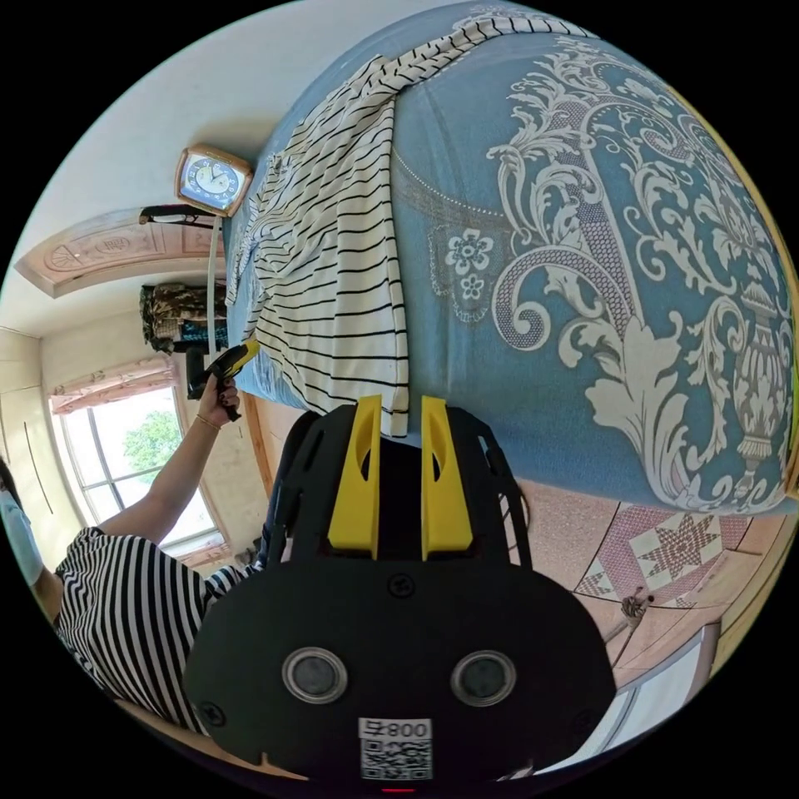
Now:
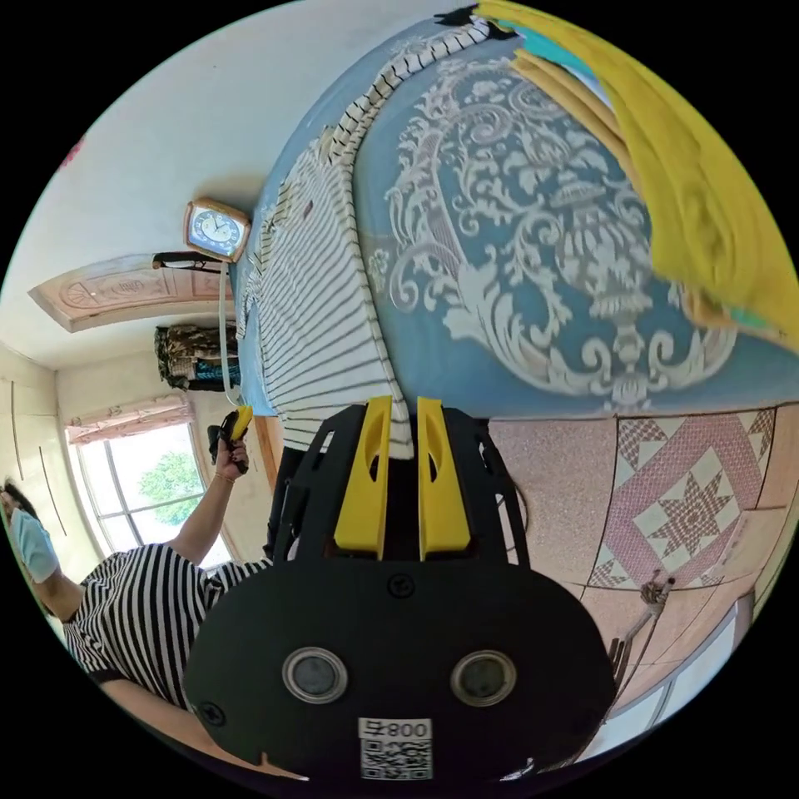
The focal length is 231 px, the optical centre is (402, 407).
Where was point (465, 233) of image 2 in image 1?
[645, 271]
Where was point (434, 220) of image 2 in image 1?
[592, 224]
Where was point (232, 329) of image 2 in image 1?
[222, 288]
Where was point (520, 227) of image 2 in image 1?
[713, 309]
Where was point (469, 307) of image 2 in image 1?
[632, 388]
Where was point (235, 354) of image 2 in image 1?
[223, 316]
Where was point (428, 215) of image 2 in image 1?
[579, 210]
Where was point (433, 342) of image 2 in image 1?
[561, 415]
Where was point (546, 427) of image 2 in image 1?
hidden
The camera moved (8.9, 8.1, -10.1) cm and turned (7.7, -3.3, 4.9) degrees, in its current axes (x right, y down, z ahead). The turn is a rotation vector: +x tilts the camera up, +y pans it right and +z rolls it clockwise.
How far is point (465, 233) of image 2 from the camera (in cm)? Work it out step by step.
Match in image 1: (645, 271)
Lens distortion: too large to triangulate
Depth ≈ 18.4 cm
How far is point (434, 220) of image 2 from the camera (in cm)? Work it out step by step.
Match in image 1: (592, 224)
Lens distortion: too large to triangulate
Depth ≈ 20.5 cm
